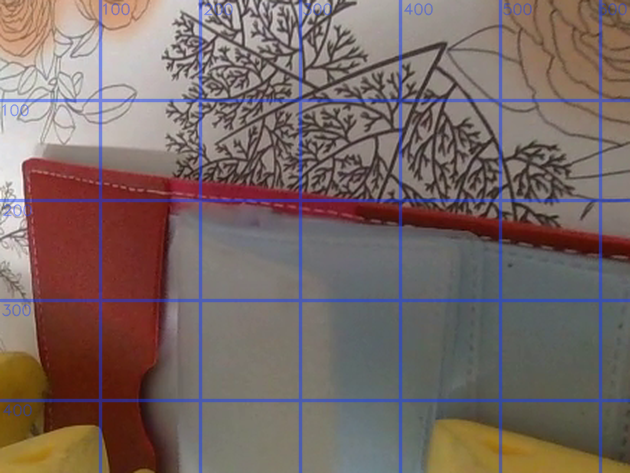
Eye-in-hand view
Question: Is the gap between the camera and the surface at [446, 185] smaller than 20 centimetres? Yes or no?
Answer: Yes

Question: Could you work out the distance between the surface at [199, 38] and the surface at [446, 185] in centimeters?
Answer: 6.0

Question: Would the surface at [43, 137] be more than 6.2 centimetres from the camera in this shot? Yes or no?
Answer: Yes

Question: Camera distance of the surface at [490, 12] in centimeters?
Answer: 8.6

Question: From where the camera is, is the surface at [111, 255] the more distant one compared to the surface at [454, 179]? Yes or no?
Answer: Yes

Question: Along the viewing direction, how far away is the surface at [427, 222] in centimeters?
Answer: 9.6

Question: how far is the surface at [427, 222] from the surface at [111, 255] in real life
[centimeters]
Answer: 8.1

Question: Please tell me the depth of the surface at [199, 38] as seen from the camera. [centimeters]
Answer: 11.5

